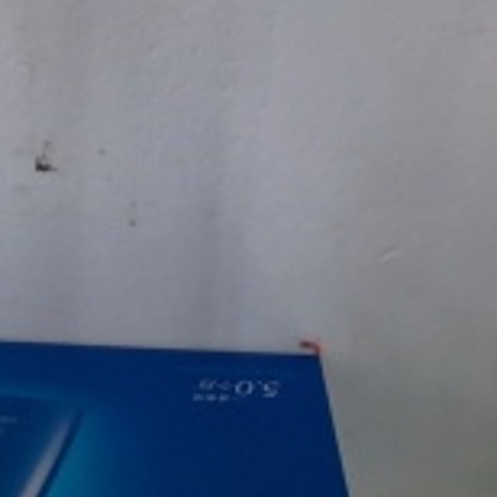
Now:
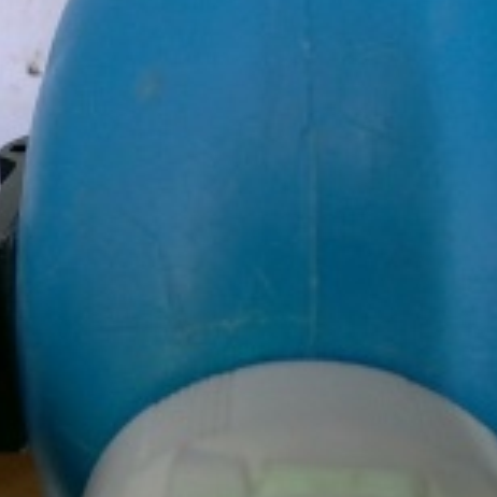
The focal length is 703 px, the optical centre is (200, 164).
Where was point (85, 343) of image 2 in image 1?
out of view
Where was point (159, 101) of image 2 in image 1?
moved
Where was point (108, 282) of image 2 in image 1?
out of view
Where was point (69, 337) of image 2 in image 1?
out of view
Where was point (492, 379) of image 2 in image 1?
moved
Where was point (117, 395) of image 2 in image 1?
moved
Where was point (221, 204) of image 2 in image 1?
out of view
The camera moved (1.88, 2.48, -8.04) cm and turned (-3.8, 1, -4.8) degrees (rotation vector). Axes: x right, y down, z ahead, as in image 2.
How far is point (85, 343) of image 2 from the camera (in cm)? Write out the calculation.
In image 1: out of view, so can't triangulate
Depth by eye ≈ 7.0 cm
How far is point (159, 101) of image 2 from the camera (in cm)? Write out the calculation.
In image 1: it moved, so can't triangulate
Depth by eye ≈ 7.3 cm
